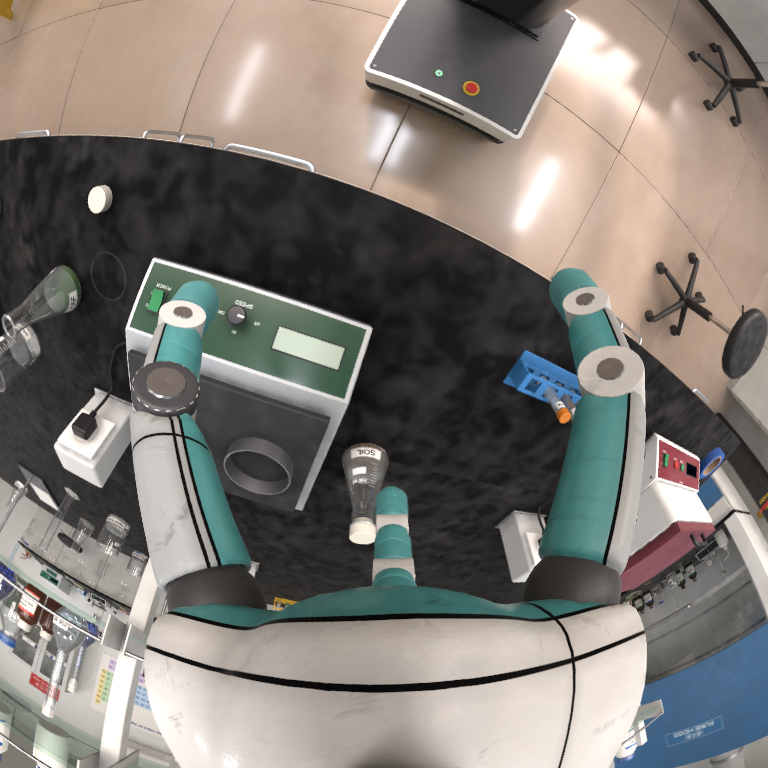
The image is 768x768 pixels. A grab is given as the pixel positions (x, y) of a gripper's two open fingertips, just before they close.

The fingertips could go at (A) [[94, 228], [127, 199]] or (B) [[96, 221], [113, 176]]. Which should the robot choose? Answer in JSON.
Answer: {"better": "B", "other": "slips"}

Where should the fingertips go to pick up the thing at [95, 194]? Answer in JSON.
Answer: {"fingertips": [[101, 178], [104, 219]]}

